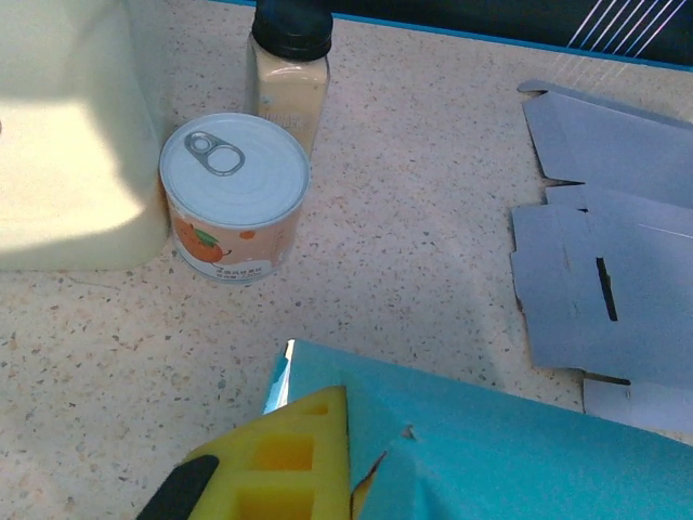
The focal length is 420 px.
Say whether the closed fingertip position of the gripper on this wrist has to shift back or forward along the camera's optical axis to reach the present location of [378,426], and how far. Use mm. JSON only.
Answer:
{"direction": "back", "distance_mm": 21}

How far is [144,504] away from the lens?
0.616ft

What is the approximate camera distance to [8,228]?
18.9 centimetres

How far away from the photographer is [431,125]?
1.208 feet

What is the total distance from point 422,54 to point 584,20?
0.234 m

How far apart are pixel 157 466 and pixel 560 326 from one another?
24.9 cm

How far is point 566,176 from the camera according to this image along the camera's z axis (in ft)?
1.181

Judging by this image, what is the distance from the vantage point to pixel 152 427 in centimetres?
20.4

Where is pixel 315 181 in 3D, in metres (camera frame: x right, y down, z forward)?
(-0.022, -0.056, 0.305)

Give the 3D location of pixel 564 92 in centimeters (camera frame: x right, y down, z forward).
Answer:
(23.1, -17.7, 44.3)

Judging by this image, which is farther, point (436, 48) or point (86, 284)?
point (436, 48)

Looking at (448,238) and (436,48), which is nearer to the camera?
(448,238)

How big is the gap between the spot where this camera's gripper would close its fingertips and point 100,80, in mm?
134

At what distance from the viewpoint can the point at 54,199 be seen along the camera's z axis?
0.178 meters

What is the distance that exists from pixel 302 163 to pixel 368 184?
9.6 centimetres

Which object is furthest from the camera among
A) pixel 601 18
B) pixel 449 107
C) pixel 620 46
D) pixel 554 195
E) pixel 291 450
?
pixel 620 46

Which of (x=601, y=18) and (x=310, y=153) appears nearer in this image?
(x=310, y=153)

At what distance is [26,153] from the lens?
0.501 ft

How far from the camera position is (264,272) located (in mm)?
251

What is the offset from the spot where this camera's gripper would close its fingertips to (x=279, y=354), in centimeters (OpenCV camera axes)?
(-3.8, 1.9, 14.1)

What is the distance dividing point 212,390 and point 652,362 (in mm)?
281

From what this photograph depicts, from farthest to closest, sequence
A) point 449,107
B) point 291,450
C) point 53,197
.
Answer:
point 449,107 → point 53,197 → point 291,450

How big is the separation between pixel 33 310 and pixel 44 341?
0.063 feet

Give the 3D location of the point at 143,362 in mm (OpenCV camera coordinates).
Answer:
(-105, 53, 217)

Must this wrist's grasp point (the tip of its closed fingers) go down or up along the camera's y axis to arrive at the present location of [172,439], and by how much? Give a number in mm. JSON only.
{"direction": "down", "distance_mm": 53}

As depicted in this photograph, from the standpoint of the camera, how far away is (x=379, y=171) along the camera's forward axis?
1.065 ft

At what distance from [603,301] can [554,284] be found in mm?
37
